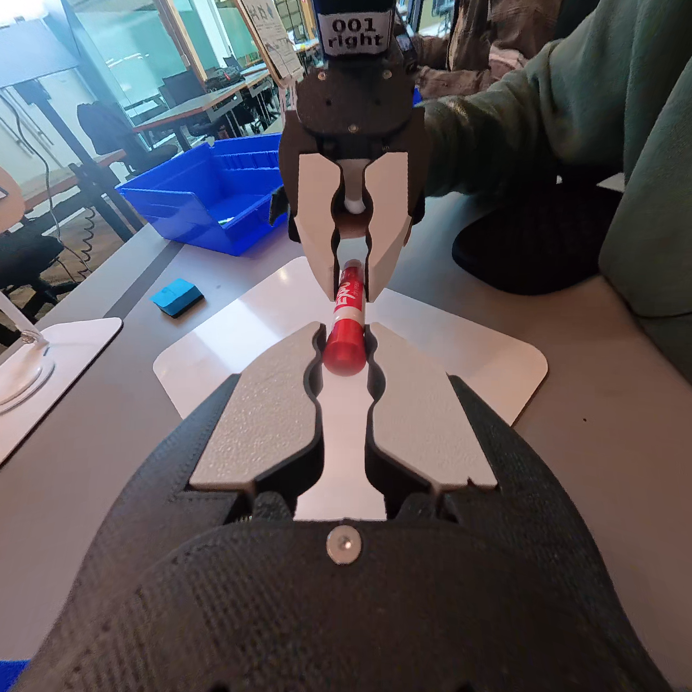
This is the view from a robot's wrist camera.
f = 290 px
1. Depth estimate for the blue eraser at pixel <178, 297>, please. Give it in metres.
0.372
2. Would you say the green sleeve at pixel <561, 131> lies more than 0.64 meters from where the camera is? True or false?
false
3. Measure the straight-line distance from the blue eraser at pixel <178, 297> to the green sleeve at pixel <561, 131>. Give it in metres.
0.464
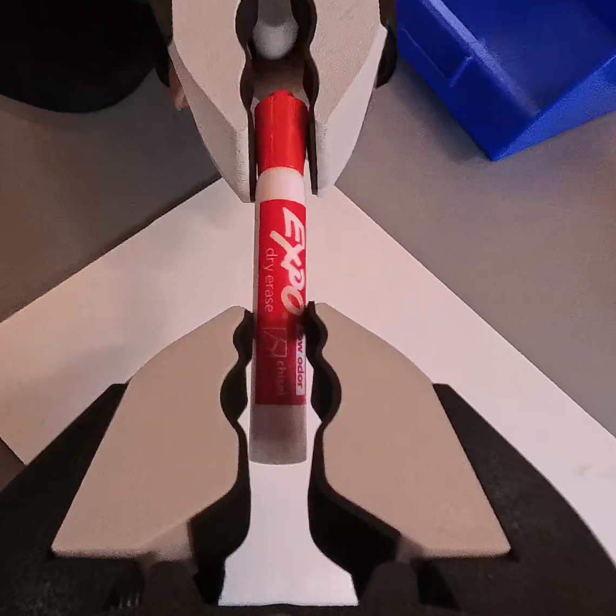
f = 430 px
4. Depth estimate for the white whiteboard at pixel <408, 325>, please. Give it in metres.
0.260
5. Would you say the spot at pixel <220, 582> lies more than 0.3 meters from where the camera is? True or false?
false
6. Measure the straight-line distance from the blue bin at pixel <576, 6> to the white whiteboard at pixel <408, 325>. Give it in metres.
0.445
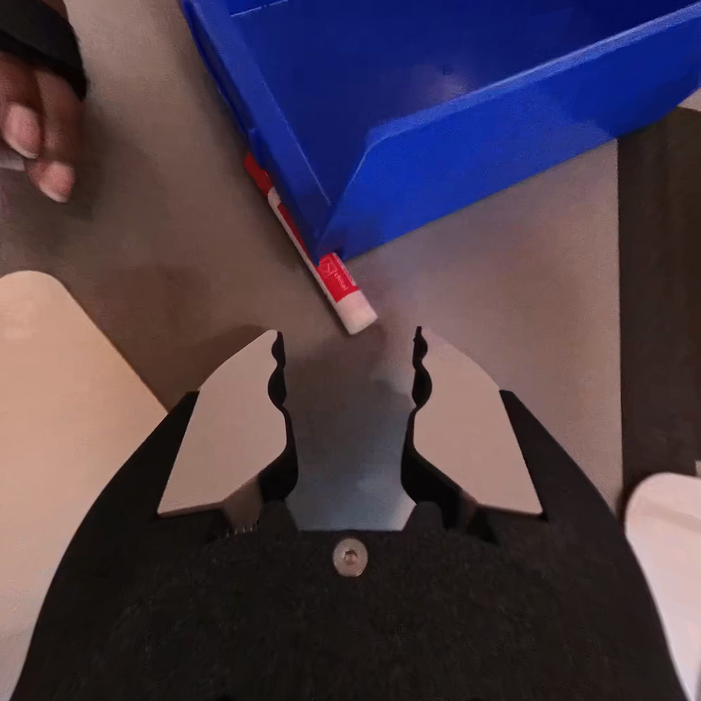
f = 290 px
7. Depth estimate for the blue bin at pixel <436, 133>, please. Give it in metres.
0.088
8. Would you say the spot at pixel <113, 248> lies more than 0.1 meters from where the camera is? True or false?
true
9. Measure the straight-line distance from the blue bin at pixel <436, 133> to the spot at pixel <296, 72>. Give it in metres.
0.169
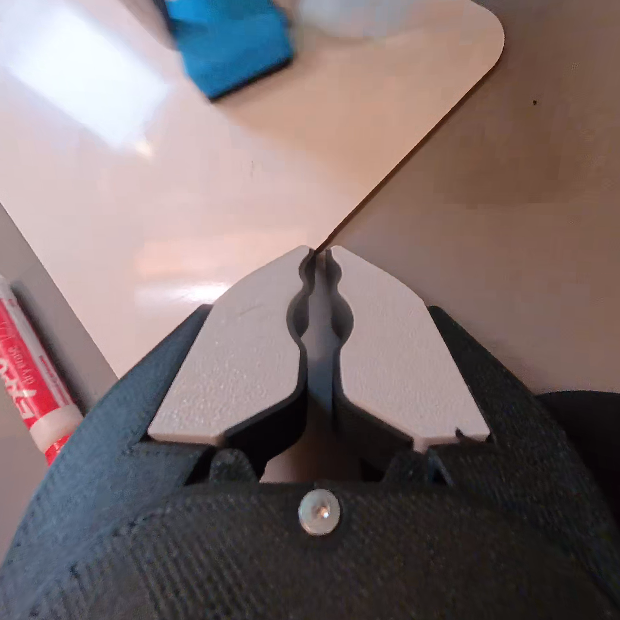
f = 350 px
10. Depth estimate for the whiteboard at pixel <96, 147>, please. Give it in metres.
0.183
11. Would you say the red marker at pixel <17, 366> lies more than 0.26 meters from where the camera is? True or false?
false
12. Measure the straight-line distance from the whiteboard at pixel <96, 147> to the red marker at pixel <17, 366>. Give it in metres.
0.115
